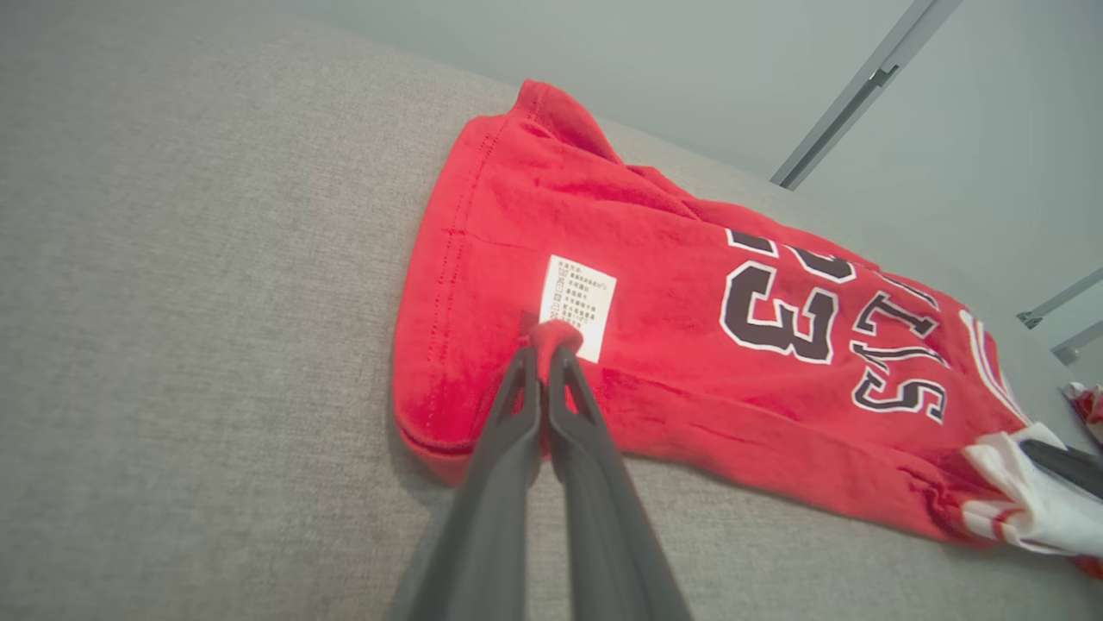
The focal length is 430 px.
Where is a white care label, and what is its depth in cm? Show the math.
Location: (576, 300)
Opposite edges: (541, 301), (607, 316)
Apparent span = sqrt((607 - 541)**2 + (316 - 301)**2) = 68 px
Actual span ~ 2.4 cm
Distance from the camera = focal length * actual span / apparent span = 430 * 2.4 / 68 = 15.2 cm
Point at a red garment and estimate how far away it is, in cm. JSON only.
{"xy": [794, 373], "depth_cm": 19.7}
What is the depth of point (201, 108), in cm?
18.3
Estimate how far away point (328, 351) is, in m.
0.13
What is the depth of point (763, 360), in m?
0.20
